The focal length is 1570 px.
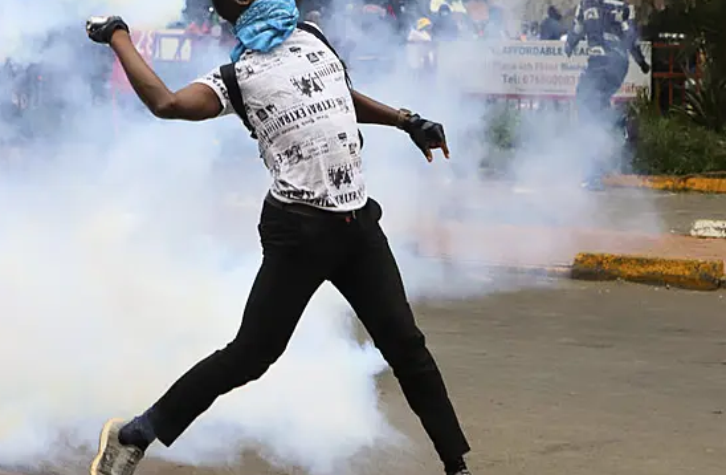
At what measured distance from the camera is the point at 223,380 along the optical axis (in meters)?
4.50

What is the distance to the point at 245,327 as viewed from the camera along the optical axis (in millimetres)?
4459

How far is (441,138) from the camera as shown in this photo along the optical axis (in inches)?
179

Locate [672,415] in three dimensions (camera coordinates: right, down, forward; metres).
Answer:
(1.17, 0.68, 5.98)

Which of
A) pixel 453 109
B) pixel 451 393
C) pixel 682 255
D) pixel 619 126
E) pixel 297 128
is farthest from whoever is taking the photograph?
pixel 619 126

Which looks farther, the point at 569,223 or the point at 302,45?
the point at 569,223

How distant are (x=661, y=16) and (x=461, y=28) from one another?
228 cm

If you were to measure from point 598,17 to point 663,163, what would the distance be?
6.13ft

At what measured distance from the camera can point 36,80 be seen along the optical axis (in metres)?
6.37

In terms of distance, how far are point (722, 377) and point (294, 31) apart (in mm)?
3111

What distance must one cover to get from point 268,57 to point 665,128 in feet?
34.5

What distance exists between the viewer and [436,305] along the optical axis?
28.0ft

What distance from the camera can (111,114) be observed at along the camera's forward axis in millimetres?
7303

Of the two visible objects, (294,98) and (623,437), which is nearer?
(294,98)

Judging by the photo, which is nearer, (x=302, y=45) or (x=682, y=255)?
(x=302, y=45)

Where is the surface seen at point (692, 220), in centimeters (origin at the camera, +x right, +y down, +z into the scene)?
(246, -12, 1174)

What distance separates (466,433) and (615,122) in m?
9.36

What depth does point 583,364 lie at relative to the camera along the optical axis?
7.02 meters

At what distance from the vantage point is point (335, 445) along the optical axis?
5.19 meters

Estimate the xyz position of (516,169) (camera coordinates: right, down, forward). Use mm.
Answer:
(1125, -502, 11531)

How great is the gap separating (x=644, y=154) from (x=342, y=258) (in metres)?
10.2

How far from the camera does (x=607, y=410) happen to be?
19.9ft

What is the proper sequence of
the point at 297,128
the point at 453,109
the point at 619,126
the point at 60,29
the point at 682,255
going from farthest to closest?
the point at 619,126, the point at 453,109, the point at 682,255, the point at 60,29, the point at 297,128
